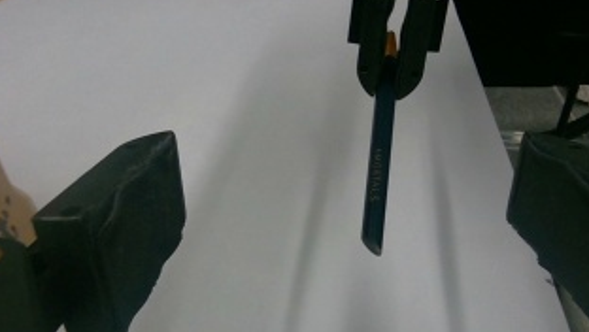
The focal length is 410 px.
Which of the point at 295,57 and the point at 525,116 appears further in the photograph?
the point at 525,116

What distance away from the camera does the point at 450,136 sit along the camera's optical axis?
0.857 feet

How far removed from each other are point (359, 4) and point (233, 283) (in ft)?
0.419

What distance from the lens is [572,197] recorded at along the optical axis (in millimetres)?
76

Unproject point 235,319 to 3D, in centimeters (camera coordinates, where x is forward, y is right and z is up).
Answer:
(16.8, -2.4, -6.3)

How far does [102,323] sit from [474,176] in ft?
0.693

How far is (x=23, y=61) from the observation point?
357 mm

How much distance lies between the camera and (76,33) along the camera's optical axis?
402mm

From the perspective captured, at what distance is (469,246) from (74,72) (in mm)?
321

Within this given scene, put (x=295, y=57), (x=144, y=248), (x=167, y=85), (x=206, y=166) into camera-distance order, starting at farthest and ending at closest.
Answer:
(x=295, y=57)
(x=167, y=85)
(x=206, y=166)
(x=144, y=248)

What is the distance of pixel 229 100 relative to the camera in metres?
0.301

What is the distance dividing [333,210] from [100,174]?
0.485 feet

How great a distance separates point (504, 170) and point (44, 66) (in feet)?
1.181

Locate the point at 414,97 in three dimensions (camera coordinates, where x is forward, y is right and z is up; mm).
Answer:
(299, 89, 51)

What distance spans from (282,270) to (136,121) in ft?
0.520

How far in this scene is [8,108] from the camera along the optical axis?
11.72 inches

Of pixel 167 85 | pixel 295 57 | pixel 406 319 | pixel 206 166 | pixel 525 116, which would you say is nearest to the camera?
pixel 406 319

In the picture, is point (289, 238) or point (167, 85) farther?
point (167, 85)

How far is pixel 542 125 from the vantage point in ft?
4.607

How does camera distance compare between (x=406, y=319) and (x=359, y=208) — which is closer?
(x=406, y=319)

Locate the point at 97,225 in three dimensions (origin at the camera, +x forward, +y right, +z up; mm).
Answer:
(68, -32, -10)

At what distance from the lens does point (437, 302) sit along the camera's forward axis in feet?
0.559

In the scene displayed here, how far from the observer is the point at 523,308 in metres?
0.167
